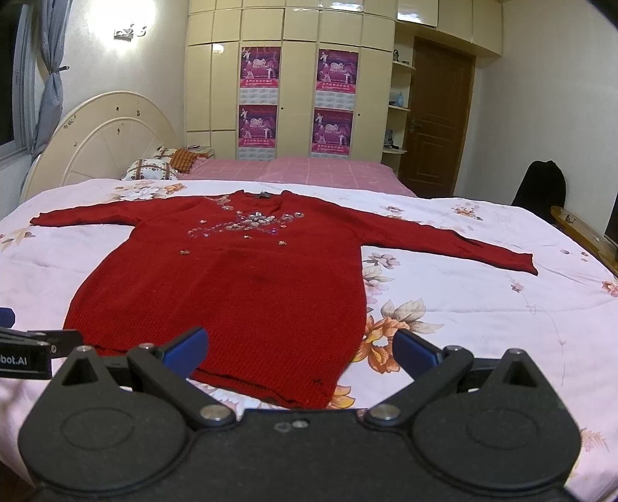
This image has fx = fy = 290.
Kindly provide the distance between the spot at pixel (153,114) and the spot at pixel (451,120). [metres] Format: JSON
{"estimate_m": 3.262}

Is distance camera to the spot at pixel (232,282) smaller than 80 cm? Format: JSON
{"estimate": true}

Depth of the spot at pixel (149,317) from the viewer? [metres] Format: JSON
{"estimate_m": 0.322}

